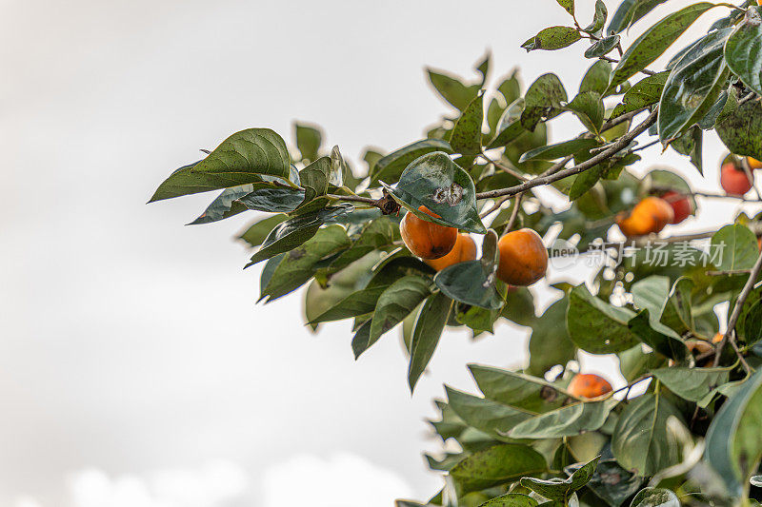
Input: For the log: distance between the green leaf at (x=230, y=165) and the point at (x=759, y=63)?
Output: 0.446 meters
Input: What is the Euclidean distance between the point at (x=408, y=293) and the thin branch at (x=579, y=166)?
Output: 0.230 meters
Input: Tell me how far into the scene the green leaf at (x=230, y=165) sits, measured from the camera.
Output: 0.855 meters
Input: how much further back is the ripe persimmon at (x=427, y=235) compared to the point at (x=759, y=63)
Output: 0.155 meters
